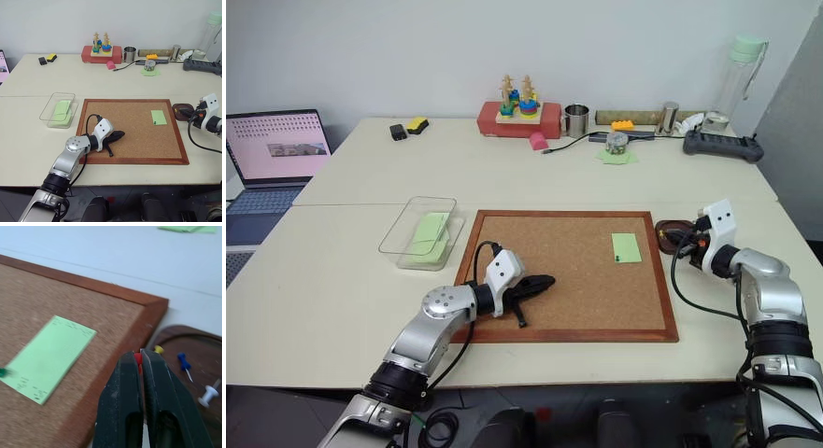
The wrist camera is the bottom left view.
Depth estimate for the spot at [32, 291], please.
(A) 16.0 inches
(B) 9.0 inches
(B) 9.0 inches
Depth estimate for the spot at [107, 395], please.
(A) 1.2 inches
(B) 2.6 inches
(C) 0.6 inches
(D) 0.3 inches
(B) 2.6 inches
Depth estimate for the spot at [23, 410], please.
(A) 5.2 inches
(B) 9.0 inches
(A) 5.2 inches
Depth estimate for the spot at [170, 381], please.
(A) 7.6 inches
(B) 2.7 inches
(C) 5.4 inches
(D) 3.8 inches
(B) 2.7 inches
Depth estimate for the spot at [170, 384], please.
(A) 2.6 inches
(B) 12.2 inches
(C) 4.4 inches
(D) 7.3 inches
(A) 2.6 inches
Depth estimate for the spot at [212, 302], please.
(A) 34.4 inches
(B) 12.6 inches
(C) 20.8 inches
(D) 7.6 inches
(D) 7.6 inches
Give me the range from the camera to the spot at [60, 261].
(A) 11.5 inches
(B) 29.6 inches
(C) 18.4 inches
(A) 11.5 inches
